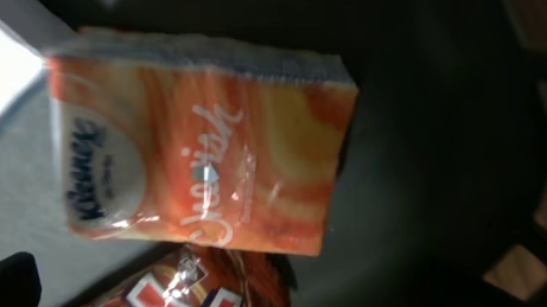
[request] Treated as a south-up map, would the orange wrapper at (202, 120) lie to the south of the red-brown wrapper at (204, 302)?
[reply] Yes
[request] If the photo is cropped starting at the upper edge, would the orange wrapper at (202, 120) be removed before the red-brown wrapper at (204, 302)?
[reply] Yes
